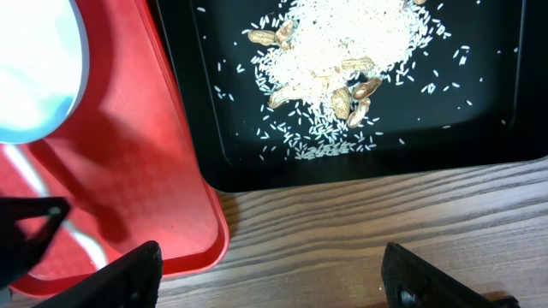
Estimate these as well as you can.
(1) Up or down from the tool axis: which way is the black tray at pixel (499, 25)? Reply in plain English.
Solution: To aim directly at the black tray at pixel (499, 25), the end effector must shift, in its own frame, up.
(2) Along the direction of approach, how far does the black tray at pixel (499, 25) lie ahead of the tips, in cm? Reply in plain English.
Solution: The axial distance from the jaws to the black tray at pixel (499, 25) is 15.6 centimetres.
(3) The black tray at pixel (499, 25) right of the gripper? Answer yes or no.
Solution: Yes.
